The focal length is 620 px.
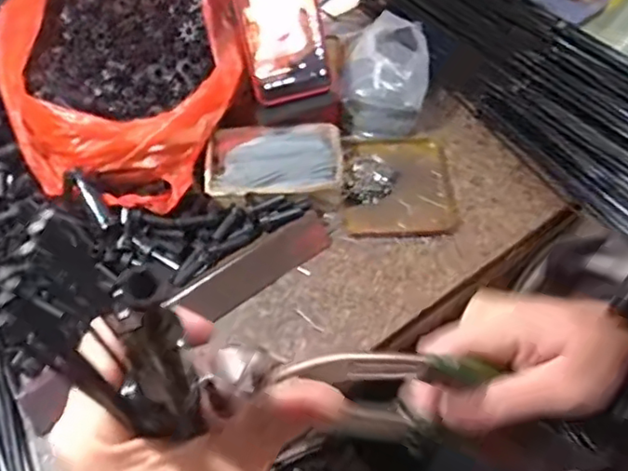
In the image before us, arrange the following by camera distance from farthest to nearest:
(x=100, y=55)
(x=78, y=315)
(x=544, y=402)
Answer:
(x=100, y=55) → (x=78, y=315) → (x=544, y=402)

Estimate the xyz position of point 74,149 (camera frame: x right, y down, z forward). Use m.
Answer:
(-0.216, -0.078, 0.552)

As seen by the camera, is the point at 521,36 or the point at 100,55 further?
the point at 521,36

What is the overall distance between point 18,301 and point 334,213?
28.9cm

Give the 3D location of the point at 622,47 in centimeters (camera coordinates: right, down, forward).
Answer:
(48.5, -29.6, 98.8)

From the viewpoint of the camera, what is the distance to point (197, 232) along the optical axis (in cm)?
56.9

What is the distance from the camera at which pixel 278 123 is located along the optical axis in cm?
60.9

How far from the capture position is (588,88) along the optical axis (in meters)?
0.62

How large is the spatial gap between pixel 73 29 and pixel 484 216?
17.34 inches

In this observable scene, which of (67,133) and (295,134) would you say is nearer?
(67,133)

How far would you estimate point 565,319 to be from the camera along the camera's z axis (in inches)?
11.65

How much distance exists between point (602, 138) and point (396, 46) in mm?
228

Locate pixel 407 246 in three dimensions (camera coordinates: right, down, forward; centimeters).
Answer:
(8.5, 1.0, 56.5)

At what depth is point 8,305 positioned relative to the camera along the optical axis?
0.51 meters

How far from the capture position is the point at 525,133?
2.018ft

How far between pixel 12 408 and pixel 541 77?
0.58m

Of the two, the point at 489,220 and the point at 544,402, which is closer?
the point at 544,402

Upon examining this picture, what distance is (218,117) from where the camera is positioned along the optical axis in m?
0.57

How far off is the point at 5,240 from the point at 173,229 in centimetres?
14.6

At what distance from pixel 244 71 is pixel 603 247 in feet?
1.24

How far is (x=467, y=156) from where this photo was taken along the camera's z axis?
2.061ft

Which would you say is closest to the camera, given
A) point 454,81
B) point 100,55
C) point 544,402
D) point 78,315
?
point 544,402

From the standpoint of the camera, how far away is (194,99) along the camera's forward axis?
1.826ft
